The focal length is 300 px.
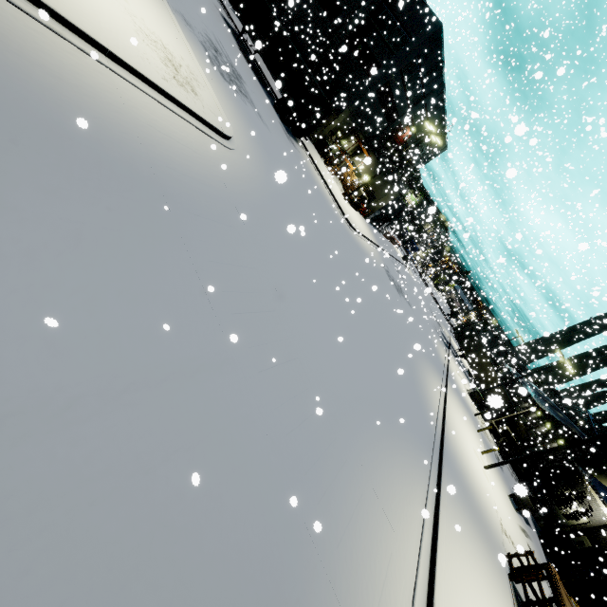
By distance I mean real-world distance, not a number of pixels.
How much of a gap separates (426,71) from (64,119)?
37.5 m

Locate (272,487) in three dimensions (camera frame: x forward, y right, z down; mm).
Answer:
(5230, -531, 3163)

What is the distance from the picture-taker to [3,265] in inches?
143

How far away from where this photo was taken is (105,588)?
2.94 meters

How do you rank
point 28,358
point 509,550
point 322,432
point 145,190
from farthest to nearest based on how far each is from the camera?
point 509,550 → point 322,432 → point 145,190 → point 28,358

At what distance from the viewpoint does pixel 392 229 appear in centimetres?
7900

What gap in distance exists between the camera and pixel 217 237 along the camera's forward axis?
7.92 m

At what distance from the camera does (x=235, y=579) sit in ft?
13.0

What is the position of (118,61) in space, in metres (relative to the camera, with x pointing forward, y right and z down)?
(8.02, -4.90, -6.40)

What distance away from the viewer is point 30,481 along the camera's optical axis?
2.90m

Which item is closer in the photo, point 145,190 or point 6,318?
point 6,318

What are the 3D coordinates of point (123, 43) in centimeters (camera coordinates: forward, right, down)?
(856, -507, -735)

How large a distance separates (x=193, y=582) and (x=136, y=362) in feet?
9.12

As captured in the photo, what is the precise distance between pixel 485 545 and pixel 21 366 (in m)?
16.2

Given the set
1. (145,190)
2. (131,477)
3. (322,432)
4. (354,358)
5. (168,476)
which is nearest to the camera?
(131,477)

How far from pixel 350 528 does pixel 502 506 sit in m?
19.0

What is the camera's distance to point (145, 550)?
334cm

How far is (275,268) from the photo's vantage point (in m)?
9.84

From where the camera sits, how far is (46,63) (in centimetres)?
601

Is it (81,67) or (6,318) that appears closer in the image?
(6,318)

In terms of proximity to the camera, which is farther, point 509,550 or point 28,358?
point 509,550

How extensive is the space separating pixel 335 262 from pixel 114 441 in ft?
46.1

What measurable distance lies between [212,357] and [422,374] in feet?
59.1
